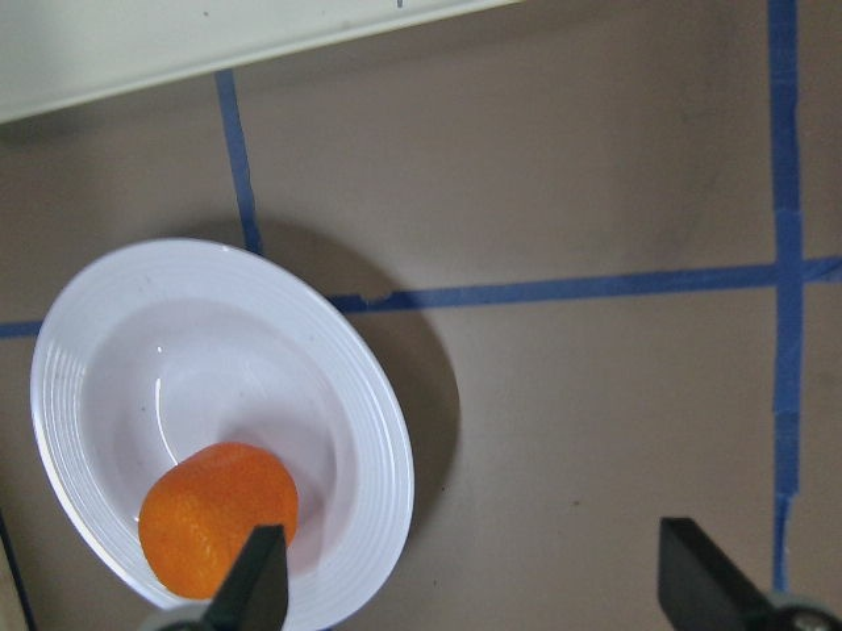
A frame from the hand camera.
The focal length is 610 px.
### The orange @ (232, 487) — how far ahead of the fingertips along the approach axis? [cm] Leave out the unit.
13.0

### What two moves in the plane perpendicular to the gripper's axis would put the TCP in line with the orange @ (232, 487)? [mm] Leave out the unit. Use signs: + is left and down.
104, 39

